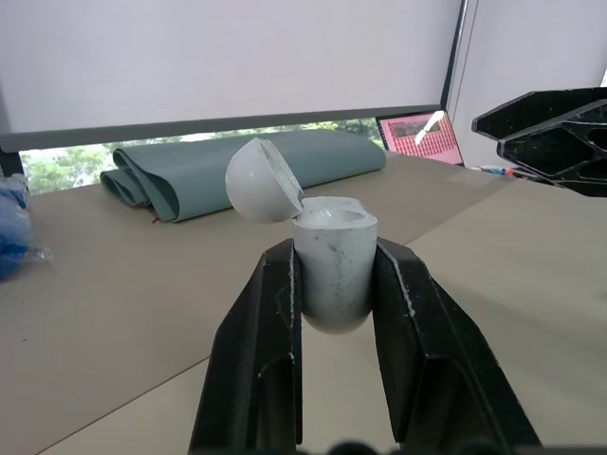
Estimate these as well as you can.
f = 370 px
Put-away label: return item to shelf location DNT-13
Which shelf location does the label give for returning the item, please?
Shelf location DNT-13
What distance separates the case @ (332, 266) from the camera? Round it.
8 centimetres
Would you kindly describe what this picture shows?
A black gripper holds a small white container with its rounded lid flipped open, with a rolled green sheet and a few other items behind it.
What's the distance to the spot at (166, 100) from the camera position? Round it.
72 centimetres
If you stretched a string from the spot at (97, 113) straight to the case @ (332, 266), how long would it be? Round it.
70 centimetres
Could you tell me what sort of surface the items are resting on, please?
They are on a beige tabletop, near a window with a shade pulled most of the way down.
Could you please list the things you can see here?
I can see a white container with its lid open, a rolled green mat, a pink printed item, some blue plastic and black gripper parts.
